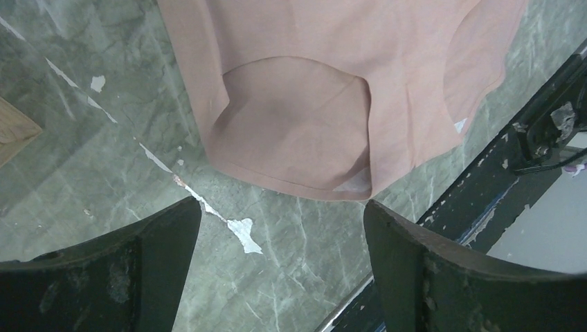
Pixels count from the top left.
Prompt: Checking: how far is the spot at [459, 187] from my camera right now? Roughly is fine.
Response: approx. 0.30 meters

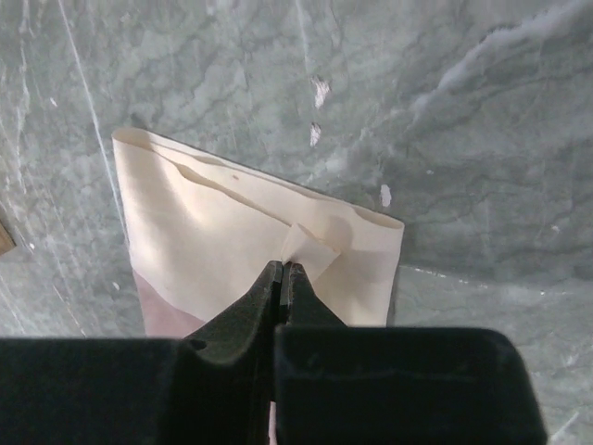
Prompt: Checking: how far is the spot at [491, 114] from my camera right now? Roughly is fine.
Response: approx. 0.11 meters

